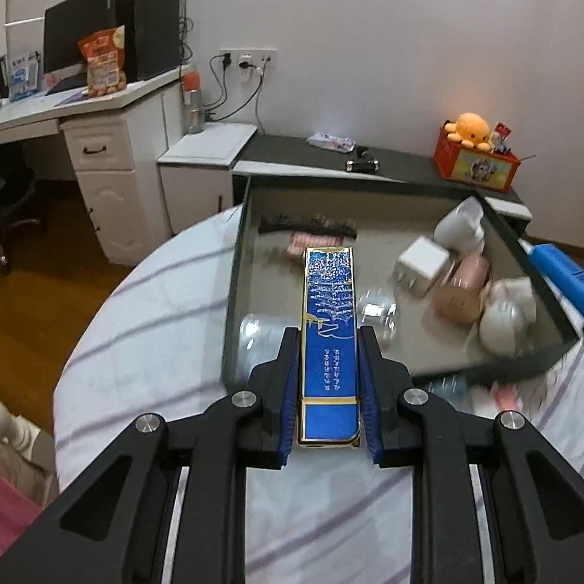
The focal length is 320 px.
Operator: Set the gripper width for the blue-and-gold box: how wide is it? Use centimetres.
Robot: About 1.9 cm, judging by the image.
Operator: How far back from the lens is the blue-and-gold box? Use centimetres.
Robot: About 9.9 cm.
